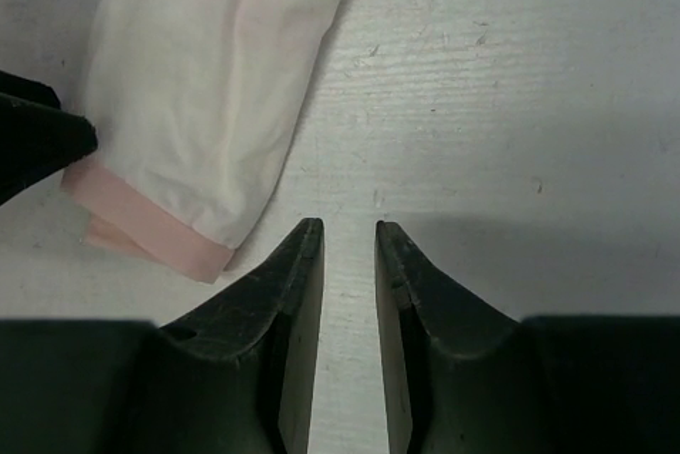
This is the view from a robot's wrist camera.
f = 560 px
Ignoring sideways offset, the underwear is ahead of the fingertips along the approach axis by 0.081 m.
The TCP must translate sideways to align with the underwear, by 0.041 m to the left.
